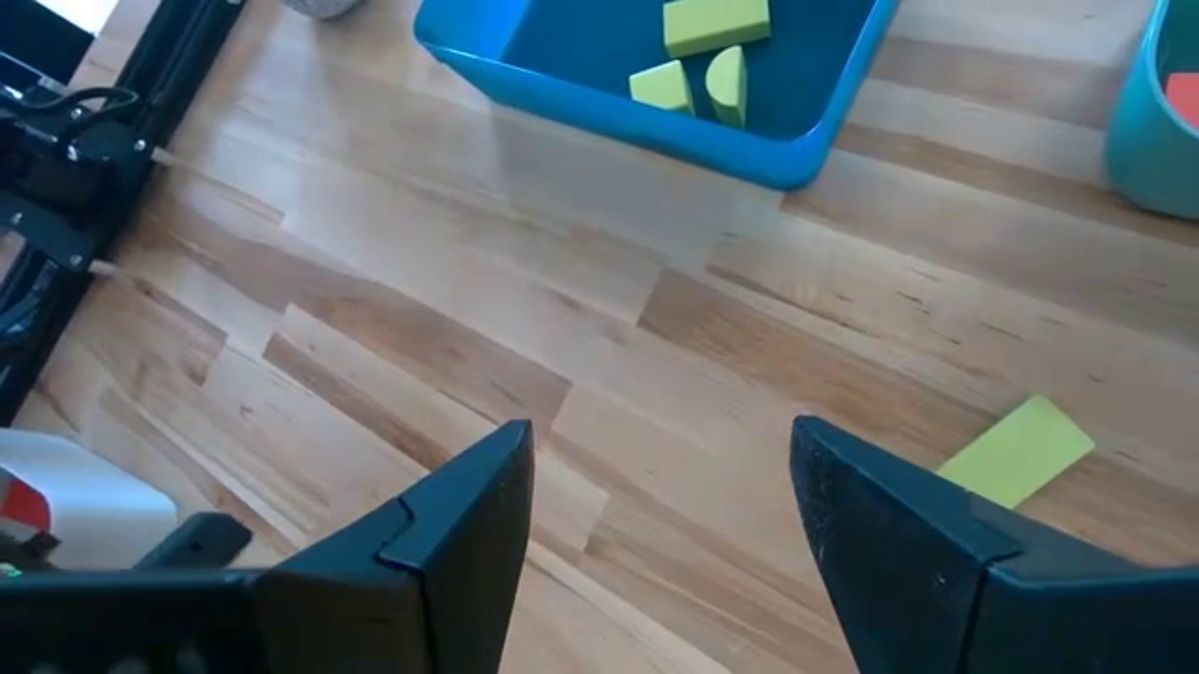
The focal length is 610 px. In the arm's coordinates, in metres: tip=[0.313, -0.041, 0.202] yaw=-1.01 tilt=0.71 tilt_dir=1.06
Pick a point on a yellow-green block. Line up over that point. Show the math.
Yellow-green block: at (1035, 442)
Spot straight below the gripper: (796, 475)
Gap right in the picture: about 0.100 m
Gap up in the picture: about 0.013 m
Picture right, in the arm's axes = (cos(yaw), sin(yaw)) = (cos(-1.01), sin(-1.01)) = (0.532, -0.847)
Picture up, in the arm's axes = (-sin(yaw), cos(yaw)) = (0.847, 0.532)
Move = gap right * picture right + gap up * picture up = 0.100 * (0.532, -0.847) + 0.013 * (0.847, 0.532) = (0.064, -0.078) m
Target = tip + move = (0.313, -0.041) + (0.064, -0.078) = (0.377, -0.119) m
Distance to move = sqrt(0.064^2 + (-0.078)^2) = 0.101 m
Lined up already (within 0.02 m)? 0.101 >= 0.02, so no
